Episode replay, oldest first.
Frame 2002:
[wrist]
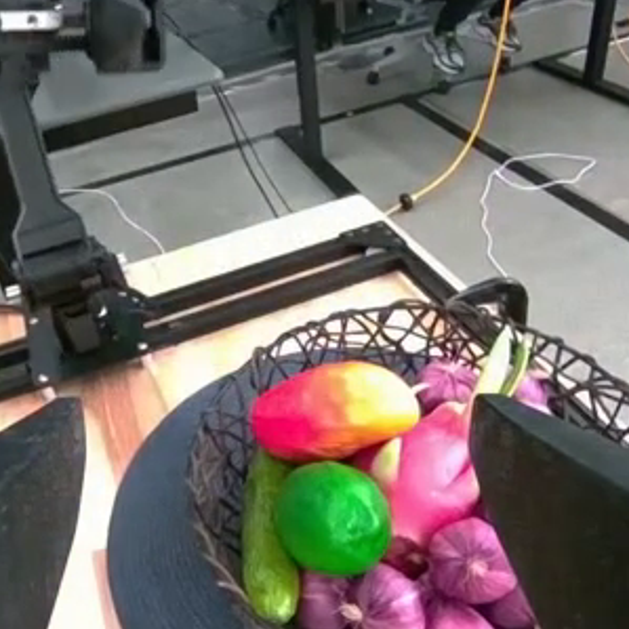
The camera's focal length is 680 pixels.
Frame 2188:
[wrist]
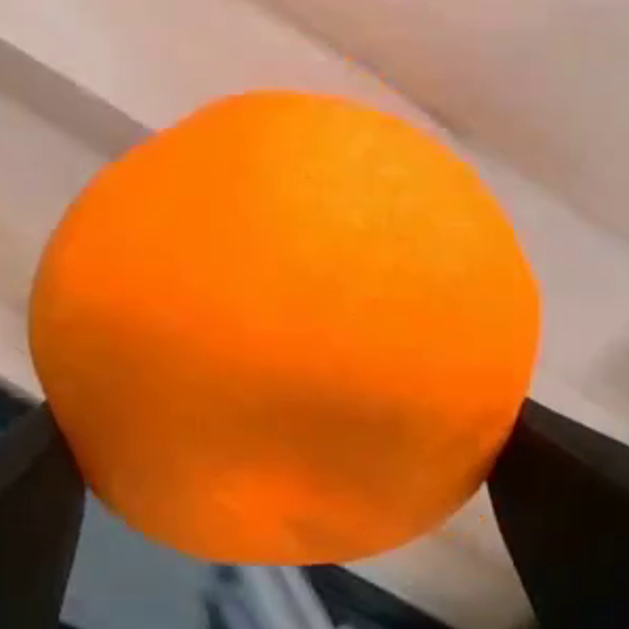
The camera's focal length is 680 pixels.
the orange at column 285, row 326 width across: 6.5 cm
